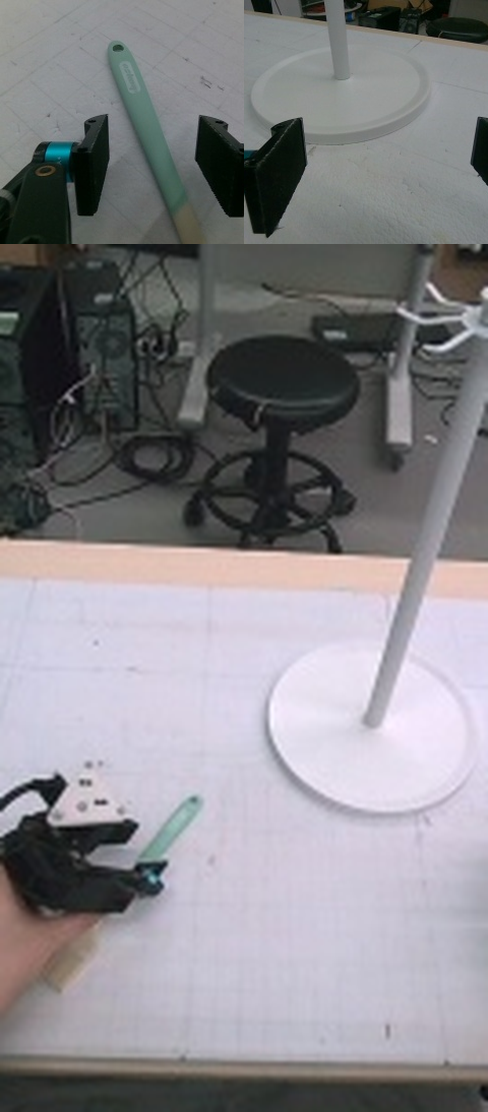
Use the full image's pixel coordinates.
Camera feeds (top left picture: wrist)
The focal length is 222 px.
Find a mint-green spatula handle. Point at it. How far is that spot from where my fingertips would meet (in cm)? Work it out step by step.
Where the fingertips would meet: at (151, 136), depth ≈ 11.4 cm
Mint-green spatula handle: at (145, 117), depth ≈ 12.0 cm
Forward = object depth − fingertip depth = 12.0 − 11.4 = 0.6 cm
Right of the fingertips ≈ -0.2 cm
Down from the fingertips ≈ -1.0 cm
Total distance = √(forward² + right² + down²) = √(0.6² + (-0.2)² + (-1.0)²) = 1.2 cm
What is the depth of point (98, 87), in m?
0.134
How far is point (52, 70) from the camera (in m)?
0.138
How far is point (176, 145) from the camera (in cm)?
11.8
